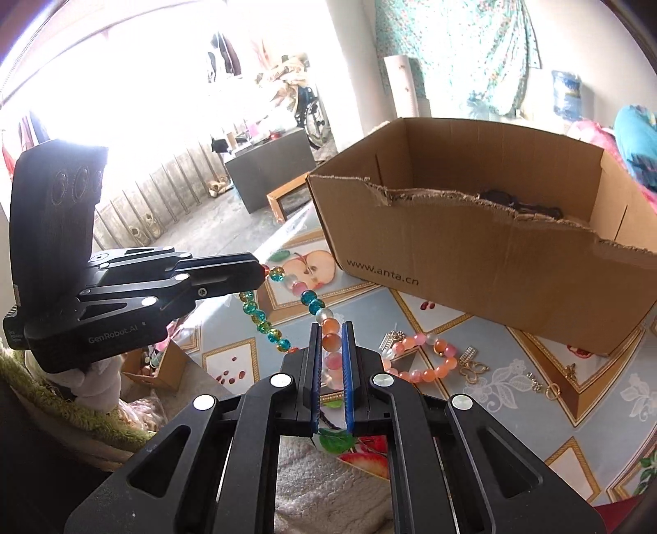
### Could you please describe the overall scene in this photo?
A black gripper is holding a string of colourful beads above a table with a fruit and frame print. An open cardboard box sits on the table, along with some small metal pieces. Behind it are a bright opening with a railing and a patterned teal cloth hanging by the wall.

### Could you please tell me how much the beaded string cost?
I'm sorry, but the photo doesn't show what it cost.

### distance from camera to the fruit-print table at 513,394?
12.0 cm

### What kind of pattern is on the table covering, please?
It has a printed pattern of fruit, pale flowers and frame-like diamond shapes.

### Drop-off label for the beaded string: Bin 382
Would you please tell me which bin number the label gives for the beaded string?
Bin 382

